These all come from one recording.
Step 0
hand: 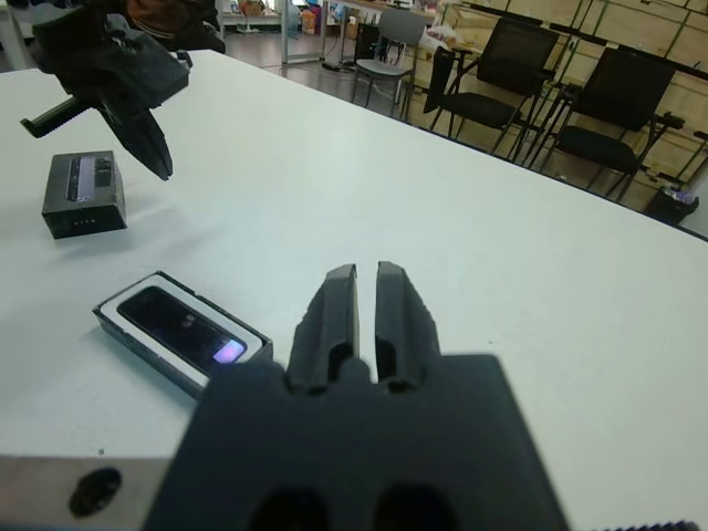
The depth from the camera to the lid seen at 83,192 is 28.7 centimeters.
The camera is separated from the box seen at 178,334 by 20.7 centimeters.
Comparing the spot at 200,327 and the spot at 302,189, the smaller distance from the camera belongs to the spot at 200,327.
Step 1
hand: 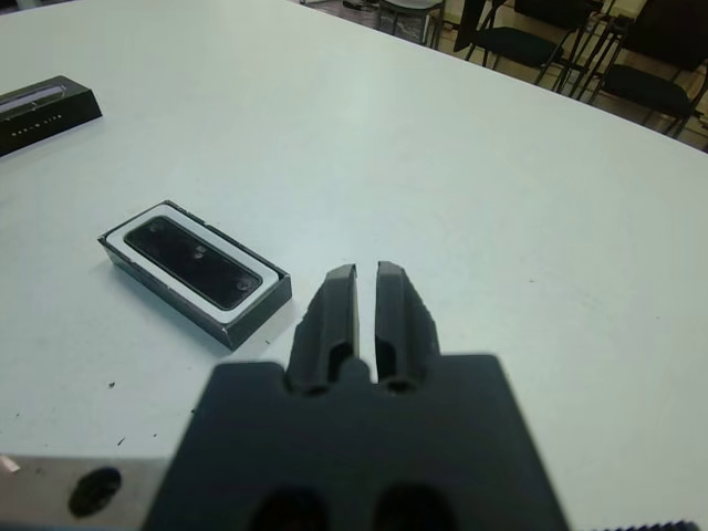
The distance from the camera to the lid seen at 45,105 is 27.4 centimeters.
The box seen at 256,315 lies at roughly 18.3 centimeters from the camera.
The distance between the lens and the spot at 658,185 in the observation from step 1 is 36.7 centimeters.
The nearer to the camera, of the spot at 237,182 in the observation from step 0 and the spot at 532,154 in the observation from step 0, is the spot at 237,182 in the observation from step 0.
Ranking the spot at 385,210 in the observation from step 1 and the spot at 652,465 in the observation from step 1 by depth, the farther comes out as the spot at 385,210 in the observation from step 1.
